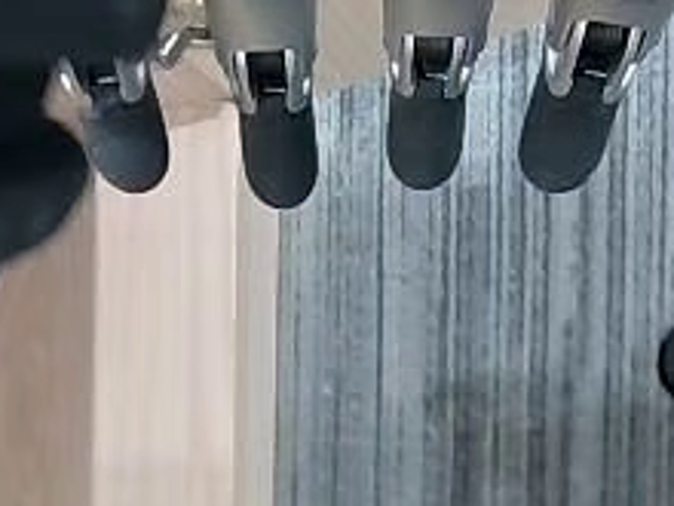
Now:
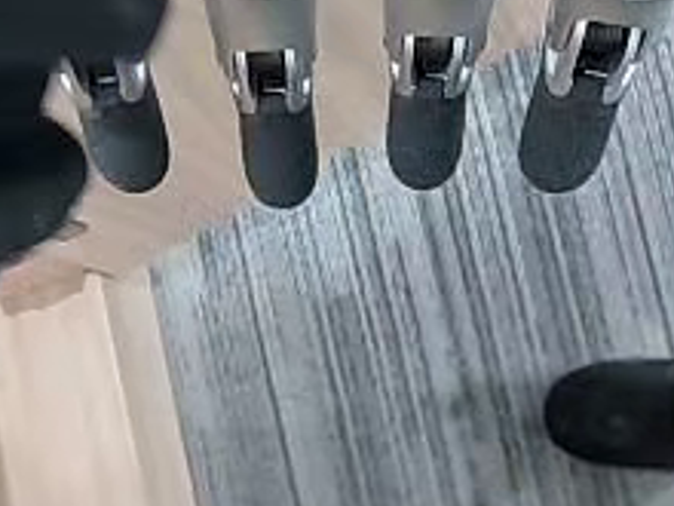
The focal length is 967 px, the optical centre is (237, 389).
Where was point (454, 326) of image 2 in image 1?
[587, 242]
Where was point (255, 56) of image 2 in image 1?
on the gripper
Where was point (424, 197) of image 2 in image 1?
hidden
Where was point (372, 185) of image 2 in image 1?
hidden
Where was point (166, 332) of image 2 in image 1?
hidden
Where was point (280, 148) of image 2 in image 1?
on the gripper
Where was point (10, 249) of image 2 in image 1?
on the gripper
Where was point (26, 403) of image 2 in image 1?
[131, 232]
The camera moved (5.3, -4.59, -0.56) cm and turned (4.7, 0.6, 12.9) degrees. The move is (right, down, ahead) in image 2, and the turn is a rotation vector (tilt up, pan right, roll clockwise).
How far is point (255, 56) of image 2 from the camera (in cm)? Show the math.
In image 1: it moves with the camera, so can't triangulate
Depth by eye ≈ 15.6 cm
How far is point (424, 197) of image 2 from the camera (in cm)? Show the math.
In image 1: hidden, so can't triangulate
Depth by eye ≈ 65.5 cm
